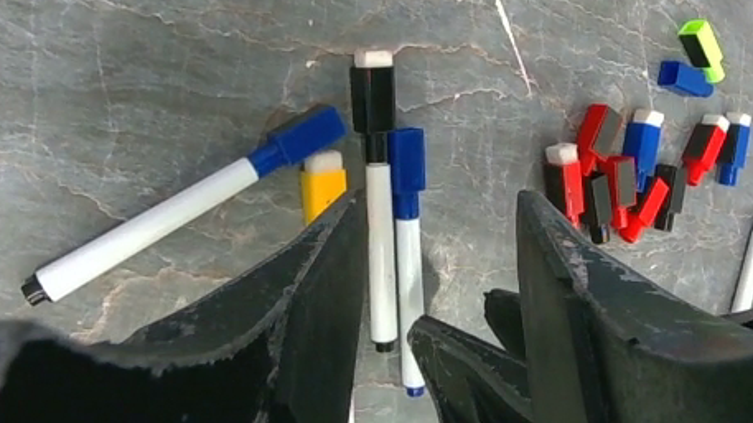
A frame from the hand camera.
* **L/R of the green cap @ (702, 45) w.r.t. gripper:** right
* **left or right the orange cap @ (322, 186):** left
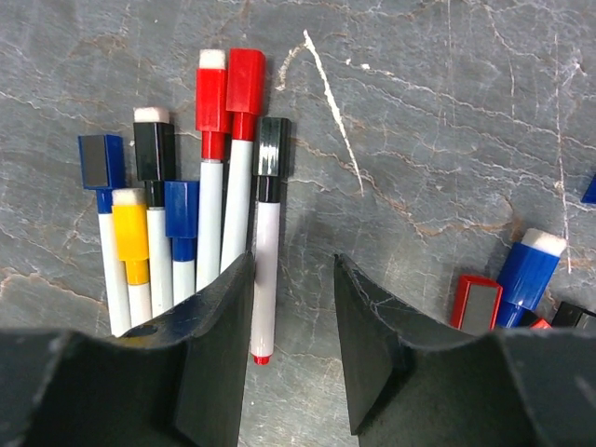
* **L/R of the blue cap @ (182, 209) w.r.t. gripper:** left
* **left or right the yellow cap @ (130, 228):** left
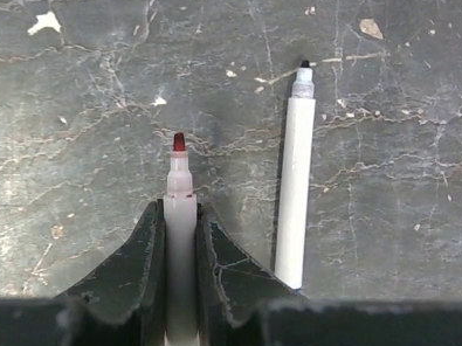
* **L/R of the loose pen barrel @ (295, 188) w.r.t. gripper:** right
